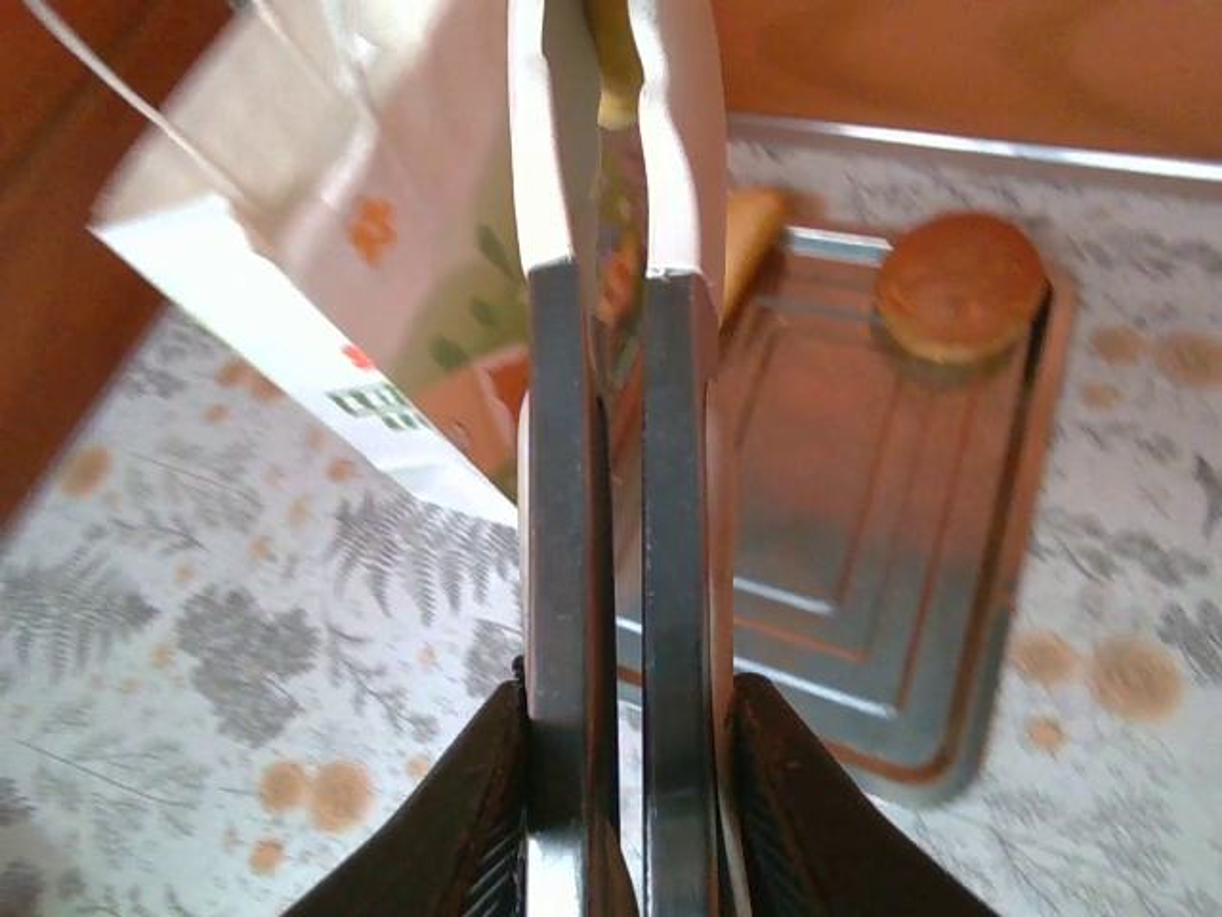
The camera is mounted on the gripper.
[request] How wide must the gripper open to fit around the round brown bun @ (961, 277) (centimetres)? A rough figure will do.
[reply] The round brown bun @ (961, 277) is roughly 10 centimetres across.
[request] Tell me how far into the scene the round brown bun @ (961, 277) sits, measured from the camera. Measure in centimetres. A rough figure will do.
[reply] The camera is separated from the round brown bun @ (961, 277) by 43 centimetres.
